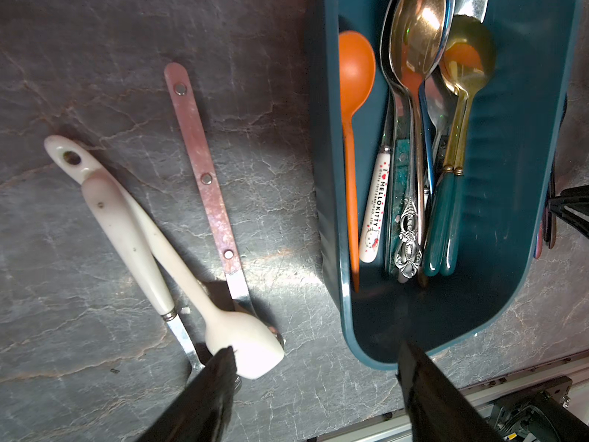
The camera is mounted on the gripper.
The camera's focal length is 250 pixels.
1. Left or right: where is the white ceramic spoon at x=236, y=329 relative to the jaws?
left
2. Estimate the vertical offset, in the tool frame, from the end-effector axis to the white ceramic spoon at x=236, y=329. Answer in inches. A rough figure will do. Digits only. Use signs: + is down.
2
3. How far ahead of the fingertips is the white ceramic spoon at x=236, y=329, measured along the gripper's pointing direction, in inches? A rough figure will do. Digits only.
2
